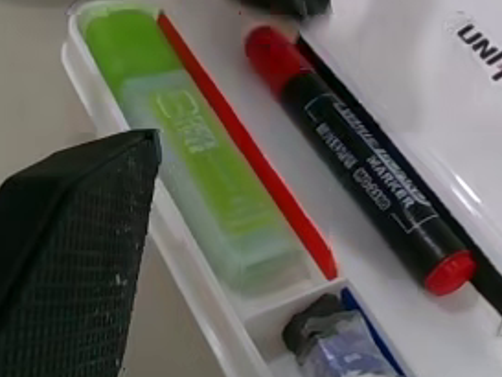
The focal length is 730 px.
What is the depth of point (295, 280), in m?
0.21
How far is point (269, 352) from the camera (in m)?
0.20
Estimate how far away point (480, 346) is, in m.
0.22
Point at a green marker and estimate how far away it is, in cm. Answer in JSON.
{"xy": [245, 239], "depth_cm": 20.2}
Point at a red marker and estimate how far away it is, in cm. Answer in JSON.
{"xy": [368, 168], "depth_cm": 23.7}
